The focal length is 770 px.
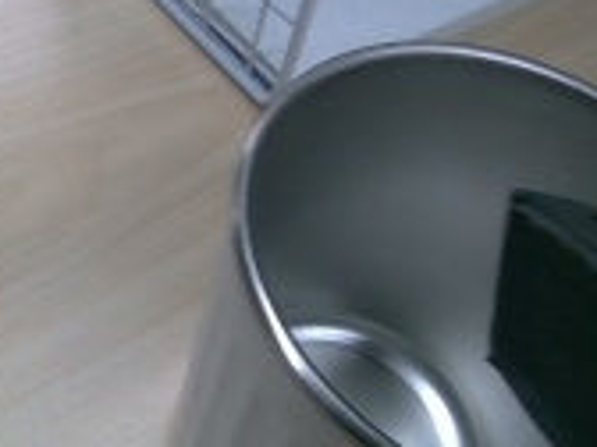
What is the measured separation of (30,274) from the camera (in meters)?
0.211

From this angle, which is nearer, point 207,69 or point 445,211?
point 445,211

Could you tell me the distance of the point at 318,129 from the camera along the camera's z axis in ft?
0.506

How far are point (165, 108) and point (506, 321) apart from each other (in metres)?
0.180

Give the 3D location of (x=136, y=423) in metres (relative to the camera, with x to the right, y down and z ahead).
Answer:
(-0.042, 0.052, 0.197)

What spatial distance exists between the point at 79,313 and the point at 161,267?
0.093 ft

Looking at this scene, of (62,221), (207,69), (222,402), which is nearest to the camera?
(222,402)

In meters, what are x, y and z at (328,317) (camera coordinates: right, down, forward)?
(0.007, 0.024, 0.203)

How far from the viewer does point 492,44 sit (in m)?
0.320

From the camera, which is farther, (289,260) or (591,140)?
(289,260)

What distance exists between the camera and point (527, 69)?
153 millimetres

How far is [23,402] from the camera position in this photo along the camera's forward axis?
0.191m

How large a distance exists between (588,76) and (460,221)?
17.3cm

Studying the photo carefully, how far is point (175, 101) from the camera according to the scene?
0.262 meters

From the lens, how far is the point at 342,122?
0.158 meters

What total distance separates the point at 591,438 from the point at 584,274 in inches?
0.68

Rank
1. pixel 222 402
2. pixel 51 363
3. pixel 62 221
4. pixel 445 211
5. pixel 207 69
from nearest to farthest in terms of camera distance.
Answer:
pixel 222 402 < pixel 445 211 < pixel 51 363 < pixel 62 221 < pixel 207 69

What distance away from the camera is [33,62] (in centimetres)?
25.7

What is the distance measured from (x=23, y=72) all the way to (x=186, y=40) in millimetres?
62

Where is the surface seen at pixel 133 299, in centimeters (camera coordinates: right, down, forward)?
(-4.7, 2.2, 21.6)

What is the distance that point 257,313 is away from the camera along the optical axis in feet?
0.370

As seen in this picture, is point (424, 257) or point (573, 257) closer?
point (573, 257)
